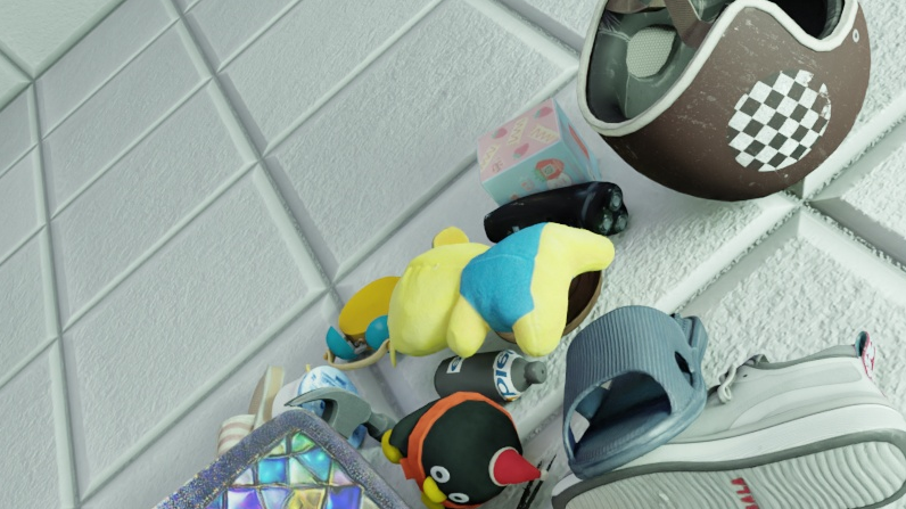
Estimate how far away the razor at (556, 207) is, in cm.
100.7
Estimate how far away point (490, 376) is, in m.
0.920
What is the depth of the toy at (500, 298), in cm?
94.4
